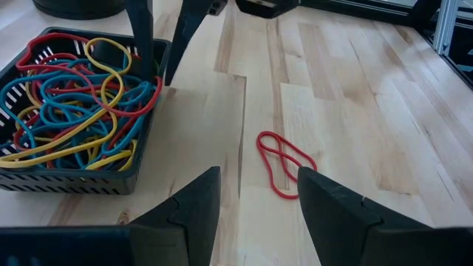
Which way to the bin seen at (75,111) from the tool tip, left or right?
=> Should be left.
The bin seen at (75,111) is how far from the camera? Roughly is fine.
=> 164 mm or so.
